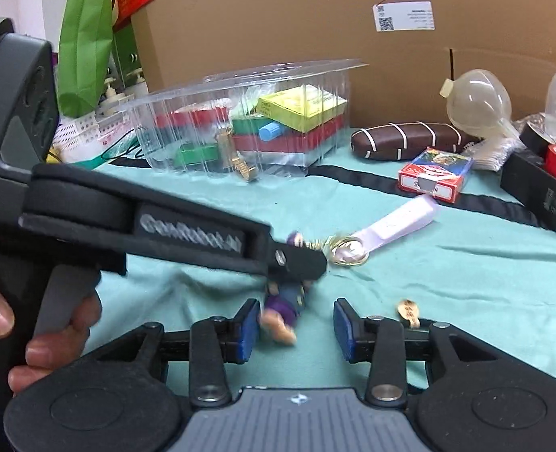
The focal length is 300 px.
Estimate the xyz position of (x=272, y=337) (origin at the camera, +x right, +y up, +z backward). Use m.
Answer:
(-0.003, -0.056, -0.144)

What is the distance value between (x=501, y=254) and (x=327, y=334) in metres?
0.14

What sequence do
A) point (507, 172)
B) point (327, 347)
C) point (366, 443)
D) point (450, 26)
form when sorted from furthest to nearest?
point (450, 26) > point (507, 172) > point (327, 347) > point (366, 443)

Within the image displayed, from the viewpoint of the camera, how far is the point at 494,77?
25.3 cm

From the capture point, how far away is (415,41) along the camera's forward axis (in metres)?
0.30

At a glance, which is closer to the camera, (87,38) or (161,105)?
(161,105)

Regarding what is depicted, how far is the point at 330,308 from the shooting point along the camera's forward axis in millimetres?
169

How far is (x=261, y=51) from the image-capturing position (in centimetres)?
43.5

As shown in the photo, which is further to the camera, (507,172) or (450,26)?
(450,26)

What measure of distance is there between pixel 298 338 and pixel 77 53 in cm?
72.6

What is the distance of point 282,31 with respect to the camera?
0.40 metres

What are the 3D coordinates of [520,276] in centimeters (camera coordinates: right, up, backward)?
(16.4, -3.4, -15.3)

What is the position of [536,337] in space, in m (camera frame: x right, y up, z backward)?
(0.144, -0.063, -0.113)

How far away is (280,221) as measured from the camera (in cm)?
25.4

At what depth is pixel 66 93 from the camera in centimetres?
49.5

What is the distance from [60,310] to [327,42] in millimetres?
436

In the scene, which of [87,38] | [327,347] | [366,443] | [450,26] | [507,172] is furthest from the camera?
[87,38]

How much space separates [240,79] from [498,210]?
25.2 centimetres

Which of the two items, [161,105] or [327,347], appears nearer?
[327,347]

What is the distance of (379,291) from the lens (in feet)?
0.57

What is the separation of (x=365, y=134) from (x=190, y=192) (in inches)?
8.49

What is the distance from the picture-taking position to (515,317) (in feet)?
0.42

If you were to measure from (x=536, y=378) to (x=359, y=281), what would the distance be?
141 mm
